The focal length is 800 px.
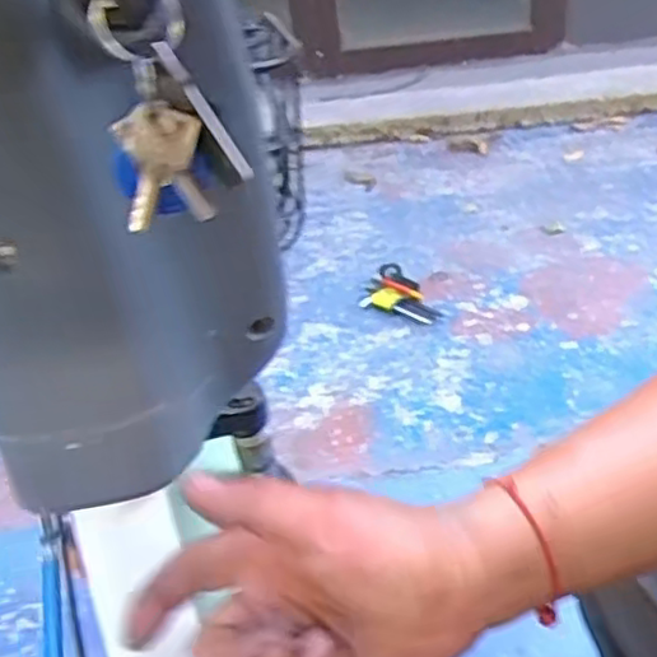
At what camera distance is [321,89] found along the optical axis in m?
2.31

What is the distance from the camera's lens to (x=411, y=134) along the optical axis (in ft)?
7.04

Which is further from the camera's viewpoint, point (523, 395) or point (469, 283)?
point (469, 283)

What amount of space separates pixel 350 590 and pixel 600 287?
124.2 cm

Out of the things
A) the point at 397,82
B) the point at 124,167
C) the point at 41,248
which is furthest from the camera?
the point at 397,82

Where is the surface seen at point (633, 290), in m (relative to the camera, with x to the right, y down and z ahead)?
(0.561, -0.069, 1.423)

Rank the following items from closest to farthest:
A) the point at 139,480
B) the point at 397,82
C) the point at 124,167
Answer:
the point at 124,167
the point at 139,480
the point at 397,82

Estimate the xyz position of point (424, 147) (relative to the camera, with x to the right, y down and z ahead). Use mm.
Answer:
(257, -478, 2107)

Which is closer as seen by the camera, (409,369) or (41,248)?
(41,248)

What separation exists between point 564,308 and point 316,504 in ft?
3.82

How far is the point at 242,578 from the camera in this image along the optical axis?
37.6 cm

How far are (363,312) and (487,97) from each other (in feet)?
3.71

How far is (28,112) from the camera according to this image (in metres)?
0.29

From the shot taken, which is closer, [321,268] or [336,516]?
[336,516]

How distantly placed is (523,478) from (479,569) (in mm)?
51

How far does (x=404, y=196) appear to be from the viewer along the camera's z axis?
6.222 ft

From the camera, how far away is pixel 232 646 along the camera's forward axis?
345 millimetres

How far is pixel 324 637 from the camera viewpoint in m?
0.36

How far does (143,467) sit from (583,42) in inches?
91.99

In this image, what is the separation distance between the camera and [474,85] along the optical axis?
2330mm

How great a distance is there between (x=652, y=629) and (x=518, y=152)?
170.9 centimetres

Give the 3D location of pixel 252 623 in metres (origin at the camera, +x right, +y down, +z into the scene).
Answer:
(-0.034, 0.134, 0.364)

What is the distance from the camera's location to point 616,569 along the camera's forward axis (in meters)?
0.36
